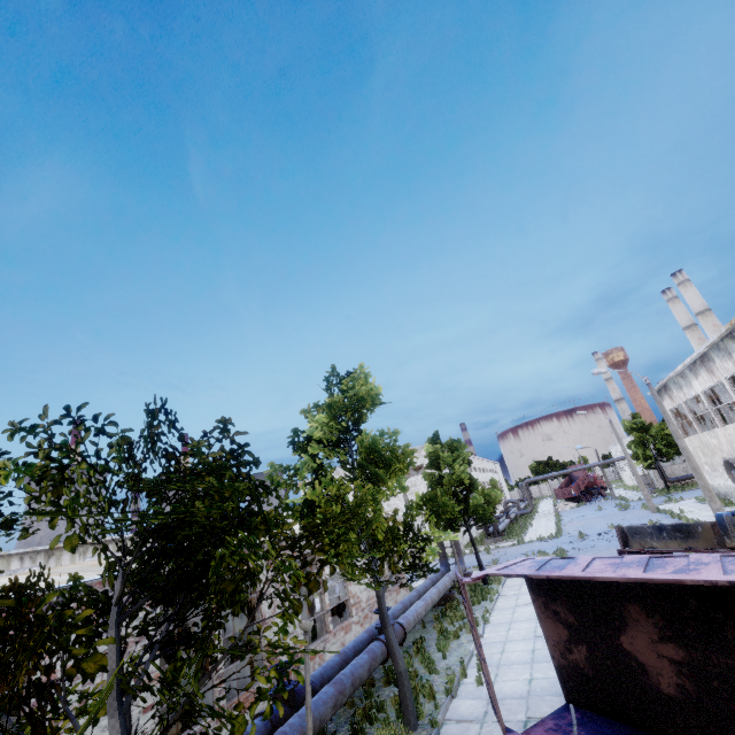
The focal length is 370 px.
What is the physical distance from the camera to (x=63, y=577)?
365 inches

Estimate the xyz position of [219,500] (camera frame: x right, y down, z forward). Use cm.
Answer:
(-199, 179, 496)

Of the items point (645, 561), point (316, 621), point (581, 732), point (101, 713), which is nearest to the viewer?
point (101, 713)

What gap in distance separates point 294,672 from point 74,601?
3754 mm

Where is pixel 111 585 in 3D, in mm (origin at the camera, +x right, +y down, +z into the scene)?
(-2852, 2429, 4102)

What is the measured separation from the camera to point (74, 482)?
4258 mm

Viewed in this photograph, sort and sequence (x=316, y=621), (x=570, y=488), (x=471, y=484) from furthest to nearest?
(x=570, y=488) → (x=471, y=484) → (x=316, y=621)

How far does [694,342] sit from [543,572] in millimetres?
83015

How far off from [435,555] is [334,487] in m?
4.16

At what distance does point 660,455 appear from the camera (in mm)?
45312

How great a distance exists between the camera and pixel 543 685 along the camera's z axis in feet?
31.6

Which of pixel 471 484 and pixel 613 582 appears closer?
pixel 613 582

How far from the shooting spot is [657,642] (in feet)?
22.1

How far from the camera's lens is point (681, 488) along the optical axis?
44.8 meters

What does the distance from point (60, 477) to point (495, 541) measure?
131 feet

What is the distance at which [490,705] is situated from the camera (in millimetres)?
9281

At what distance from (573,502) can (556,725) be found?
2402 inches

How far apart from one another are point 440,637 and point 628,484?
240 feet

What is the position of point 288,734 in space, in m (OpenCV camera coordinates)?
(-1.64, 7.66, 7.67)

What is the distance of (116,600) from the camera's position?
15.5 feet

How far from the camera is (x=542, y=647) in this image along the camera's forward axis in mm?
11828

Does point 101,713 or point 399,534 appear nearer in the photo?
point 101,713
